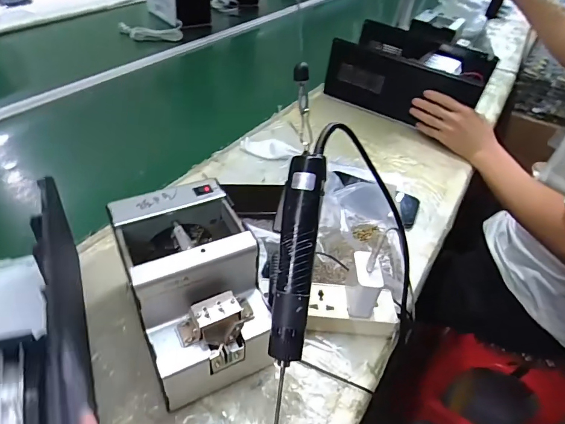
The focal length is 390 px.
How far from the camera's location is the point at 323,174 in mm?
387

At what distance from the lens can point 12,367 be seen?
0.991 ft

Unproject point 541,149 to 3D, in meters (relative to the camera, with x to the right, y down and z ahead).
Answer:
(0.782, -0.190, 1.197)

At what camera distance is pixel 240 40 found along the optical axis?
4.516 ft

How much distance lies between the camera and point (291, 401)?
0.420 metres

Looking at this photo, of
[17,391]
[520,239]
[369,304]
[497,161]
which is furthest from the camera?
[520,239]

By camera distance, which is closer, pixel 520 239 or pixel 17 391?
pixel 17 391

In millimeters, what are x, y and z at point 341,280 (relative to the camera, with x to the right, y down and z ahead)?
(80, 93, 529)

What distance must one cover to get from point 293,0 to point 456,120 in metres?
1.280

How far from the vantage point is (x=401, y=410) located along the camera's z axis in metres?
1.041

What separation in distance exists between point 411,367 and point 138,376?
802 millimetres

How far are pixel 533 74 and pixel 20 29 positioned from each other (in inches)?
64.99

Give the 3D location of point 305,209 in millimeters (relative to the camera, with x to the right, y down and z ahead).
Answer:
(22, -2, 378)

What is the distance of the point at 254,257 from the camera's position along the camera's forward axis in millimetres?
397

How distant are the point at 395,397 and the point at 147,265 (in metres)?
0.920

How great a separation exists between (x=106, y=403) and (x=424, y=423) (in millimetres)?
932

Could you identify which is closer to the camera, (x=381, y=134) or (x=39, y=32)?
(x=381, y=134)

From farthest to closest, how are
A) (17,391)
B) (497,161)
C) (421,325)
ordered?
(421,325) → (497,161) → (17,391)

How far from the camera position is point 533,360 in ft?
2.799

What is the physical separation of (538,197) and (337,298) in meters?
0.404

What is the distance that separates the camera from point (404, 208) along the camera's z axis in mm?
655

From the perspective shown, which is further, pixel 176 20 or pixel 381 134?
pixel 176 20

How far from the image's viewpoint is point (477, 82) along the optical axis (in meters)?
0.872
